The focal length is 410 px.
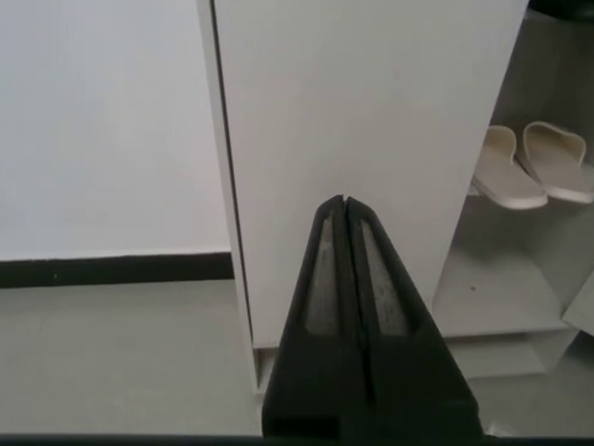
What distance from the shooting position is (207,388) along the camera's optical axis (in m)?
0.702

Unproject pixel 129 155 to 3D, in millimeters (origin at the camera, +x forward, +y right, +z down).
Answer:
(695, -283, -113)

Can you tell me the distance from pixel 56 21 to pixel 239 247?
16.61 inches

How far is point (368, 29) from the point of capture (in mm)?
322

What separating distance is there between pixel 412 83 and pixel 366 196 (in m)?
0.120

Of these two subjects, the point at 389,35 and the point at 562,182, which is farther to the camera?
the point at 562,182

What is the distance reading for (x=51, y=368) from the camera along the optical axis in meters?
0.732

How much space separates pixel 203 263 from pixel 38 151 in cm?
34.5

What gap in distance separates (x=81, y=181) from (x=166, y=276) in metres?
0.250

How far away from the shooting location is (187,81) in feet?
2.047

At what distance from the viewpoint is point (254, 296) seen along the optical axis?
500 mm

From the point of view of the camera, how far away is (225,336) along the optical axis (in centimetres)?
77.2

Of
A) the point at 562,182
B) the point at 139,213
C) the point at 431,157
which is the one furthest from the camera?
the point at 139,213

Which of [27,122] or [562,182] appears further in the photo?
[27,122]

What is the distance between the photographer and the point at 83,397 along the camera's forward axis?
2.270 feet

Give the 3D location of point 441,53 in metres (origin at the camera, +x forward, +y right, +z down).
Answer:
(0.340, 0.122, -0.143)

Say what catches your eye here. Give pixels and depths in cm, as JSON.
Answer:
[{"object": "white slippers", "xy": [542, 161], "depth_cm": 54.2}]

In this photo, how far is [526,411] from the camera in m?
0.673
